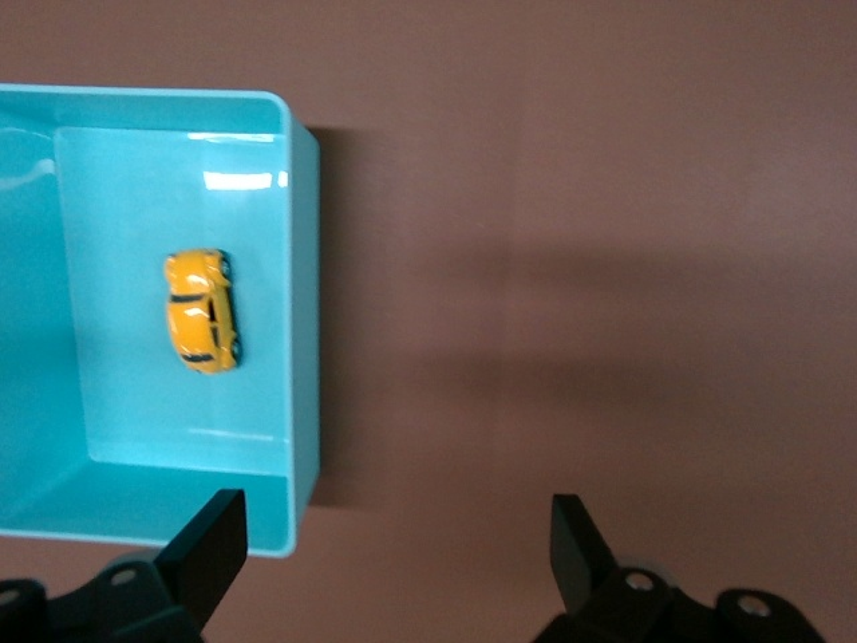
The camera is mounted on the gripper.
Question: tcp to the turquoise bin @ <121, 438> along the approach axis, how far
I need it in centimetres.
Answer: Around 31.2 cm forward.

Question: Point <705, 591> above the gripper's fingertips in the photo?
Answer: No.

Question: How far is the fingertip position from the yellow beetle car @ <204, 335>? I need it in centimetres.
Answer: It's 31.0 cm.

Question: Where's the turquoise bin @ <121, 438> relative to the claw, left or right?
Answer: Left, that's it.

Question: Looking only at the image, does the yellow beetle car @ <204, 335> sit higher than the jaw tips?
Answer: Yes.

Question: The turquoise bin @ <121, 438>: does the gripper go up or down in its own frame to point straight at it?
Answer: It's down.

